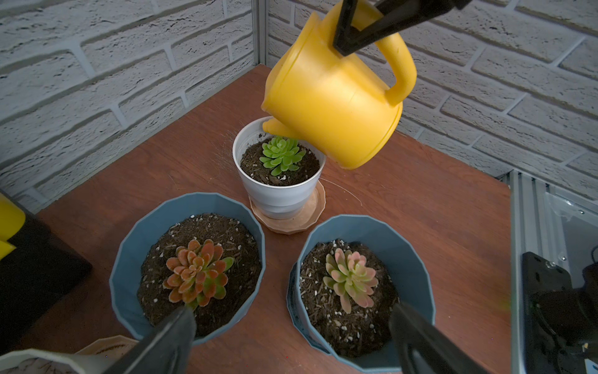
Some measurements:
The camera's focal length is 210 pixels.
- how should the end effector move to reach the yellow watering can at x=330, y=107, relative to itself
Measure in centimetres.
- right by 3.4 centimetres, then up by 6.7 centimetres, then forward by 14.6 centimetres
- Where's the white pot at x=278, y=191 relative to the claw, left or right?
- left
- Could you tell me how far to the left or right the green succulent is from the fingers? Measure in centimetres.
- left by 2.0 centimetres
- Along the approach direction, how far is the white pot past the fingertips? Measure in centimetres.
- around 18.0 centimetres
- How far forward along the tool axis does the green succulent sit relative to the gripper's fingertips? Measure in centimetres.
- around 23.7 centimetres
